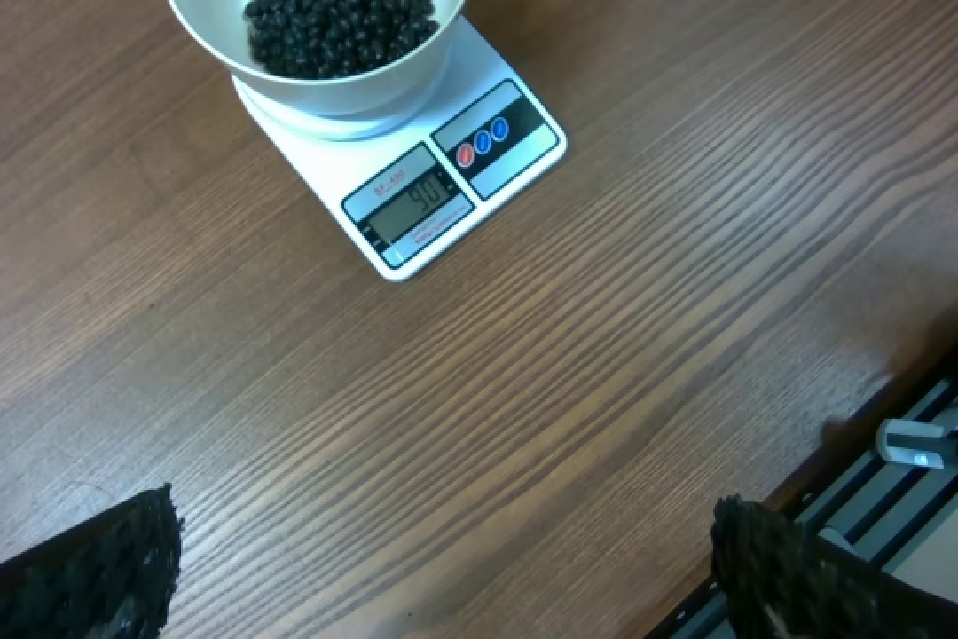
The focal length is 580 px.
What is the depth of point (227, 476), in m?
0.35
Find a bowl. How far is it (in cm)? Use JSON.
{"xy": [341, 96], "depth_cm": 30.1}
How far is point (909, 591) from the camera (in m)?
0.06
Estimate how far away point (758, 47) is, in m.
0.41
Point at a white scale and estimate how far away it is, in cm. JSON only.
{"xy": [412, 183], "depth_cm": 36.3}
